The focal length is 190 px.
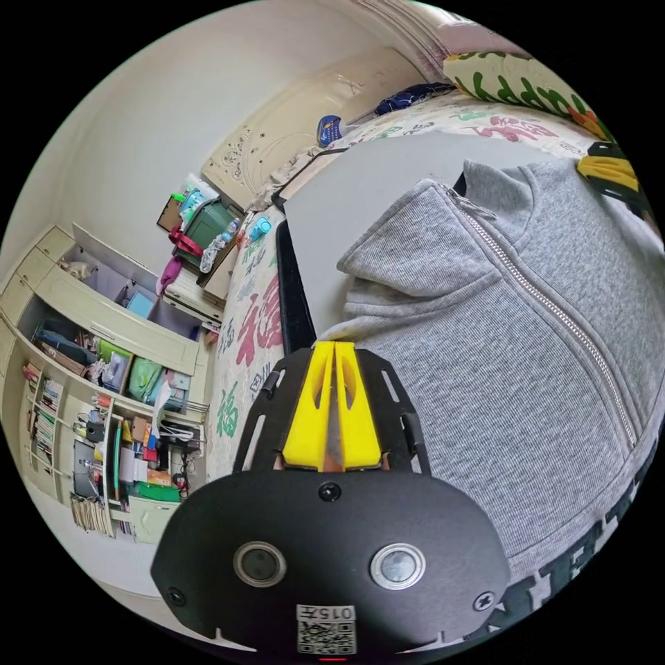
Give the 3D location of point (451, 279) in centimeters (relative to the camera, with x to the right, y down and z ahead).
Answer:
(14.1, -7.3, 20.5)

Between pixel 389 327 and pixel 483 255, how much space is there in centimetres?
15.8

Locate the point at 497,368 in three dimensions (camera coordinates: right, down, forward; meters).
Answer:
(0.164, 0.028, 0.155)

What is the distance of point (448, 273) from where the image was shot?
0.673 feet

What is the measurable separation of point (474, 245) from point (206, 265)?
2.279 m

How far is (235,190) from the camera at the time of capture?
5.455ft

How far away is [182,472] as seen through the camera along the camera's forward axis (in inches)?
73.35

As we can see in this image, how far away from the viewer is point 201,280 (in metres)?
1.877

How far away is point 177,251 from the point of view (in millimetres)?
1689

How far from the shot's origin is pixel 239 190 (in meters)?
1.680

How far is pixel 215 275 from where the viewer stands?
1.758m

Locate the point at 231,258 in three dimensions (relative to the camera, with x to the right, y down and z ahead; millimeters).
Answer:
(-1025, -805, 1658)

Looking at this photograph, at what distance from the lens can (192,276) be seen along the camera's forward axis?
6.590 feet

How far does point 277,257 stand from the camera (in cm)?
66.6

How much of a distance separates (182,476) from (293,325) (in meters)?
3.192
